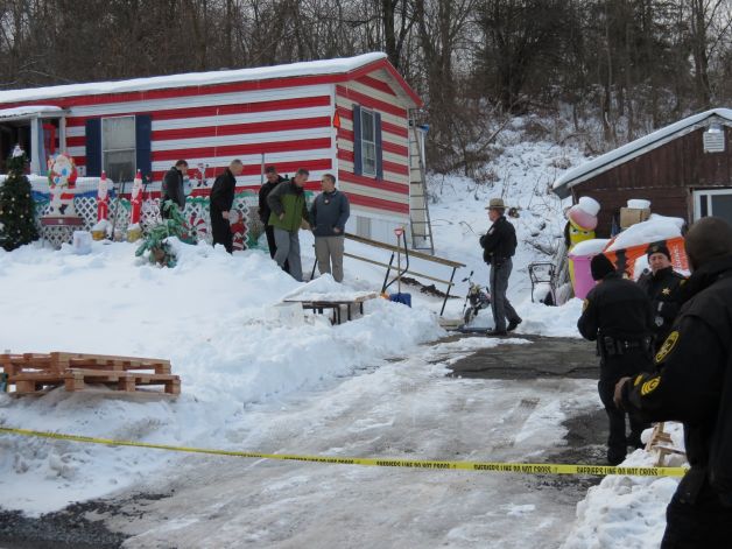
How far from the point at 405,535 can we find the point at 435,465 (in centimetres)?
42

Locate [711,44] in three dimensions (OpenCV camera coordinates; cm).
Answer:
(1311, -871, 3697)

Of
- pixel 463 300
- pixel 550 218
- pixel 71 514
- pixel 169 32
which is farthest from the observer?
pixel 169 32

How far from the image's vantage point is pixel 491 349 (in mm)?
12281

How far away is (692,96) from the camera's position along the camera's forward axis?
117 ft

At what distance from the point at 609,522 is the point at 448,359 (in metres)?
6.65

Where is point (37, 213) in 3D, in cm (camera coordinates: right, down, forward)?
(-582, -108, 1728)

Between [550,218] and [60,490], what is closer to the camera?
[60,490]

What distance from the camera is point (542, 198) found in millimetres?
30719

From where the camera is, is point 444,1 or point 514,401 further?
point 444,1

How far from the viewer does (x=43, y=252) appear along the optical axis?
16.3 metres

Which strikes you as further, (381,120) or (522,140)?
(522,140)

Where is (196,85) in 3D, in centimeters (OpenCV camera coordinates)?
(-358, -399, 2058)

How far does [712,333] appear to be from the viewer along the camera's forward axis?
3250mm

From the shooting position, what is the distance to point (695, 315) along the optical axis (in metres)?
3.29

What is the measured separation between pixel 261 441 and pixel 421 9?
30.0m

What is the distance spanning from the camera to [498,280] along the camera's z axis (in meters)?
13.4

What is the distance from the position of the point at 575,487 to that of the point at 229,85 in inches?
622

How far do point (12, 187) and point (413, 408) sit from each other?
10587 millimetres

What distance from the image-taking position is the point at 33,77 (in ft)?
114

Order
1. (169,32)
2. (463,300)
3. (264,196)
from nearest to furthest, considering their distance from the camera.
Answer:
(264,196) < (463,300) < (169,32)

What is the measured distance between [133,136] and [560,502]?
56.0 ft

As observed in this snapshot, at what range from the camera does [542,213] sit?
29734mm
